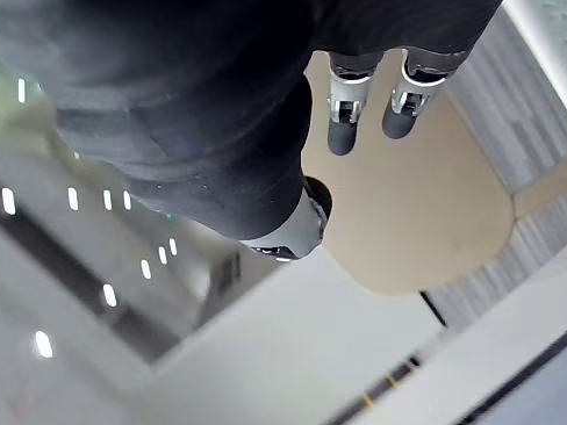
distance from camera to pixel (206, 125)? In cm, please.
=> 5.5
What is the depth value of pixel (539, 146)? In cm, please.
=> 101.6
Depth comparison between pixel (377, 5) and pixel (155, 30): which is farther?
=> pixel (377, 5)
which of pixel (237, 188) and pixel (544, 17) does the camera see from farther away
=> pixel (544, 17)
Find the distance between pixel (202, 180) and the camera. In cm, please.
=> 6.7
